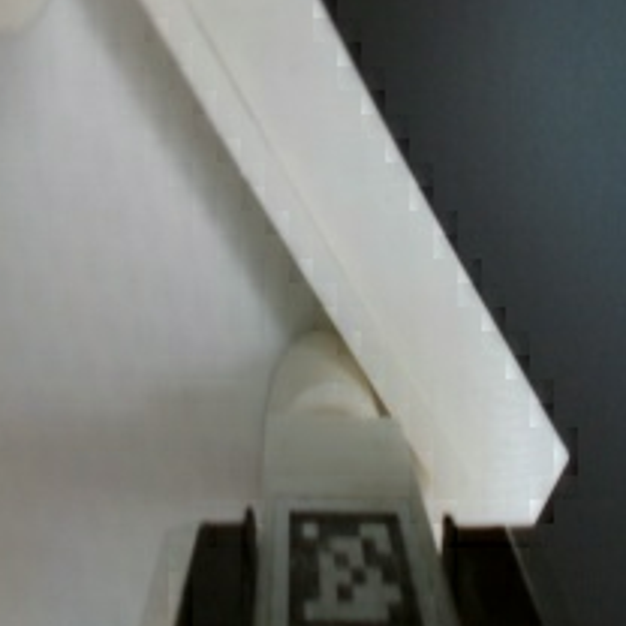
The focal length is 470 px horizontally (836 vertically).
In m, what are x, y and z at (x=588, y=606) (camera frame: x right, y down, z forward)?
(0.095, 0.057, 0.164)

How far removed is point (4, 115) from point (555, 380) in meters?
0.165

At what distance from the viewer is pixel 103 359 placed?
0.450 ft

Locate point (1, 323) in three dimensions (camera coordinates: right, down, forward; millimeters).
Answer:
(-87, 2, 134)

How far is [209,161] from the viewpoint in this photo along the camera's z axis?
0.432ft

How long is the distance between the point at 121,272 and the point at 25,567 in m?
0.060

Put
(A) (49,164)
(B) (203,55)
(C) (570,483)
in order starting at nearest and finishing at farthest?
(B) (203,55), (A) (49,164), (C) (570,483)

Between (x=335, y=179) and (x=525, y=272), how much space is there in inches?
2.79

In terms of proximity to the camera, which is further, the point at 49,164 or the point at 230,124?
the point at 49,164

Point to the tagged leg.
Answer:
(326, 422)

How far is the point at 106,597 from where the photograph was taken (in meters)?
0.148

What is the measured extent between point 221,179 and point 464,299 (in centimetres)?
6.8

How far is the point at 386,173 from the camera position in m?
0.110

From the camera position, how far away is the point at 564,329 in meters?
0.149

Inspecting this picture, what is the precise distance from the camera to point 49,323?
135mm

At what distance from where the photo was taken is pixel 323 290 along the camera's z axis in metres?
0.112

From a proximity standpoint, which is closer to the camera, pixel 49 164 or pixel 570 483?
pixel 49 164

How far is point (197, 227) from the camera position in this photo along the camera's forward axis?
0.439 ft
